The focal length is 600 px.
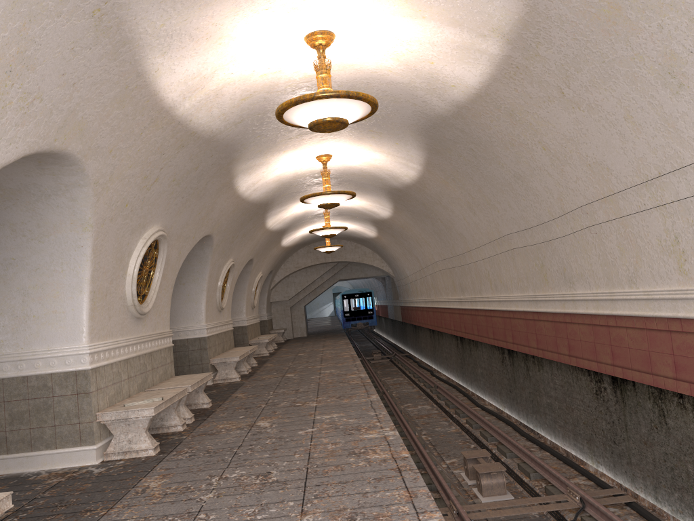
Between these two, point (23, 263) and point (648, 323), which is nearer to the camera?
point (648, 323)

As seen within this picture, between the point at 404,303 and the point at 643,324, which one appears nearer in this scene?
the point at 643,324

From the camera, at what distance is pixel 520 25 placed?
4974 mm

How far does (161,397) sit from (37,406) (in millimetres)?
1329

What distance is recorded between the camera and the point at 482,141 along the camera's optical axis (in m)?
7.66

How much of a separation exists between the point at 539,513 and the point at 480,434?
3.27 m

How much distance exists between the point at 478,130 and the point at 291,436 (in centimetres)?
427

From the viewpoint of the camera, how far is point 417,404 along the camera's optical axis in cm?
1394

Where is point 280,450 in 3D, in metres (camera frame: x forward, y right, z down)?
(5.96, -0.65, 1.88)

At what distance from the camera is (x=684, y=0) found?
12.1ft

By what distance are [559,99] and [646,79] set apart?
1.16 metres

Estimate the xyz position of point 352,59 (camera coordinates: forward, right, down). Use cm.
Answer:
(651, 6, -218)

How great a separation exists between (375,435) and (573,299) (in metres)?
3.07

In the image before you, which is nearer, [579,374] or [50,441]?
[50,441]

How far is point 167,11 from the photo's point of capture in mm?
4553

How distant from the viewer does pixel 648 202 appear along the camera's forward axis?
17.5 feet

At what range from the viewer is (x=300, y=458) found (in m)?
5.59

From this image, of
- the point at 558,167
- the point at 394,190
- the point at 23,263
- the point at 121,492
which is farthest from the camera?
the point at 394,190

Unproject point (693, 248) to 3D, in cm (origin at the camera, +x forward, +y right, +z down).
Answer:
(490, 283, -10)

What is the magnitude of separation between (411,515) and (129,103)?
4.08 metres

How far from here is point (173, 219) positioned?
848 centimetres

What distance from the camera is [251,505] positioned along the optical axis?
437 cm

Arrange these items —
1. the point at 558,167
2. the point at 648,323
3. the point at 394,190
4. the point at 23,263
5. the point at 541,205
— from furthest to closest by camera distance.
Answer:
the point at 394,190 > the point at 541,205 > the point at 558,167 > the point at 23,263 > the point at 648,323
